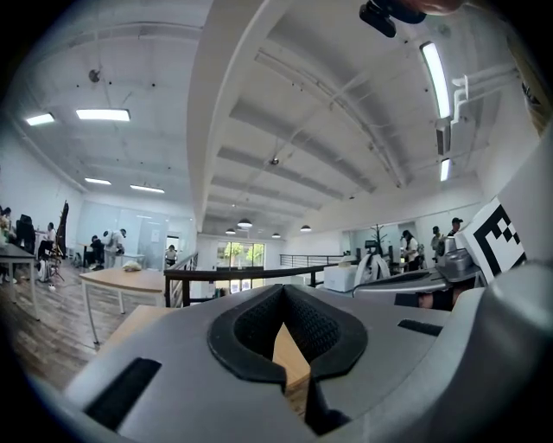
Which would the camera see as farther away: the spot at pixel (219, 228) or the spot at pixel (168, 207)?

the spot at pixel (219, 228)

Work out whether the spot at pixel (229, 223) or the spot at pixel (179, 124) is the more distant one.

the spot at pixel (229, 223)

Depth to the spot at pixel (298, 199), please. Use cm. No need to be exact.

614 centimetres

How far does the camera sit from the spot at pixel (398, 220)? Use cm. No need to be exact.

391 centimetres

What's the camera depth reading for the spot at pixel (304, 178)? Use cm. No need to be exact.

461 centimetres

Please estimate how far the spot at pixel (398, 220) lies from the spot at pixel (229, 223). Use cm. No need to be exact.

769 centimetres

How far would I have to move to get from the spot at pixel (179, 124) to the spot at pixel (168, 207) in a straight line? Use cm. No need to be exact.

358 centimetres

